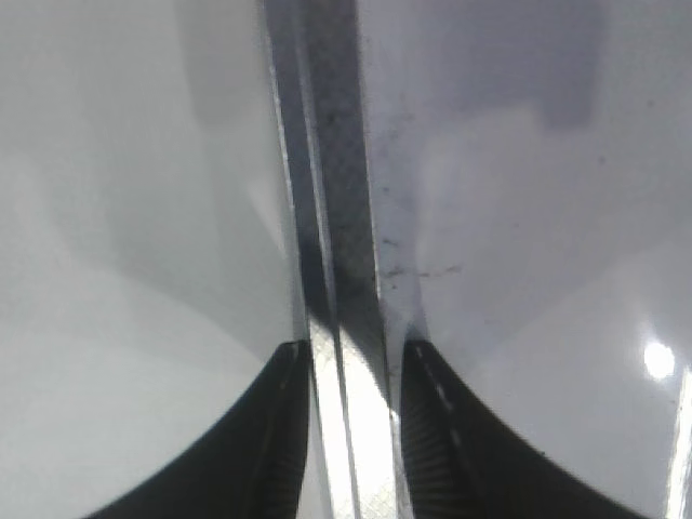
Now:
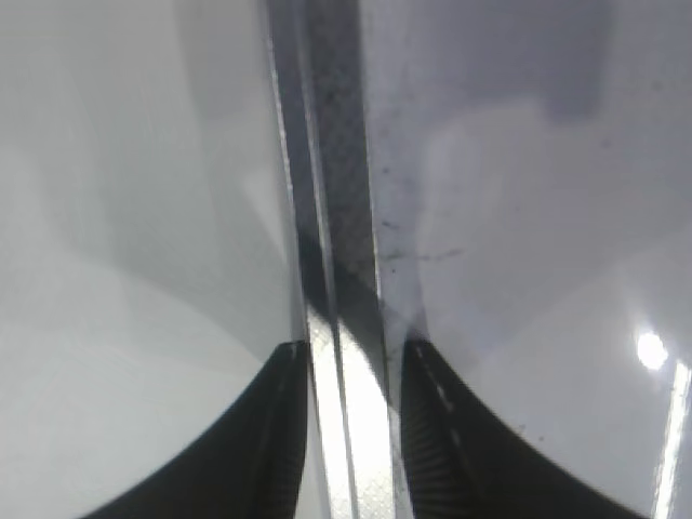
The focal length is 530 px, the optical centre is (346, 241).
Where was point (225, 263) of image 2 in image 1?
[229, 280]
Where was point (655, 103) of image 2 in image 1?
[650, 120]
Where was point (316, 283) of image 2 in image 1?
[318, 300]
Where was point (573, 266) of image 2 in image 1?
[572, 280]
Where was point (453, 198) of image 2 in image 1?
[453, 215]
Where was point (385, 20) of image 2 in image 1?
[384, 43]
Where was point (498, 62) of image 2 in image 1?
[495, 82]
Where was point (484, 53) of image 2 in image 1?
[481, 74]
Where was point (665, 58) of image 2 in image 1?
[659, 77]
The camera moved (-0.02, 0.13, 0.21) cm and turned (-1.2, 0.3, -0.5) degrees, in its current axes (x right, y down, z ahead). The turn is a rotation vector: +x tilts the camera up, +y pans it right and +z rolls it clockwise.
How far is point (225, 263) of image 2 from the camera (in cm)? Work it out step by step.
Match in image 1: (229, 280)
Lens distortion: small
With the camera's turn undone = (229, 280) rotated by (1.2, -0.3, 0.5) degrees = (226, 268)
Shift in y = 268 − 263 = 5 px, too small to triangulate
Depth by eye ≈ 11.6 cm
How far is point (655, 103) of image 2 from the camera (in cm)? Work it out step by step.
Match in image 1: (650, 120)
Lens distortion: small
With the camera's turn undone = (650, 120) rotated by (1.2, -0.3, 0.5) degrees = (649, 111)
Shift in y = 111 − 103 = 8 px, too small to triangulate
Depth by eye ≈ 11.4 cm
